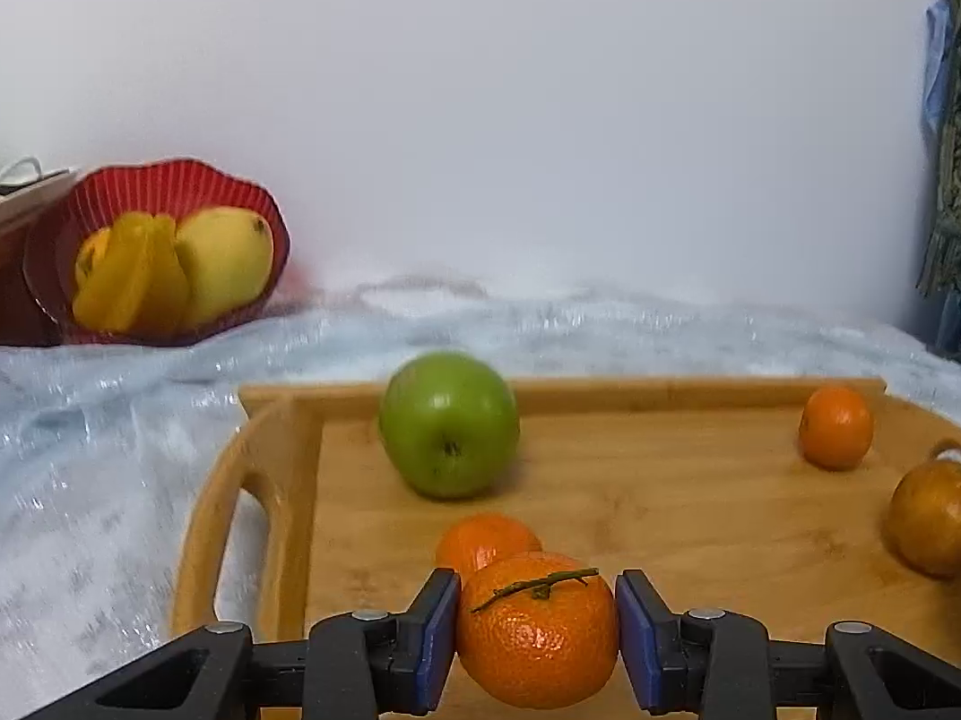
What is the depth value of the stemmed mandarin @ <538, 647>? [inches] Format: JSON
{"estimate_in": 4.9}

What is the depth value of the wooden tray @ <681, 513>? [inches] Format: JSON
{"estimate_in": 11.2}

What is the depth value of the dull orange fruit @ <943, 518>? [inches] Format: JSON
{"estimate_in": 9.4}

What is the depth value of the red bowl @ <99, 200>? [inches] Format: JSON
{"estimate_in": 17.7}

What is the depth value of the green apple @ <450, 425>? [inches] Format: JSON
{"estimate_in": 10.1}

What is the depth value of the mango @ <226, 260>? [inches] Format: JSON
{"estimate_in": 16.2}

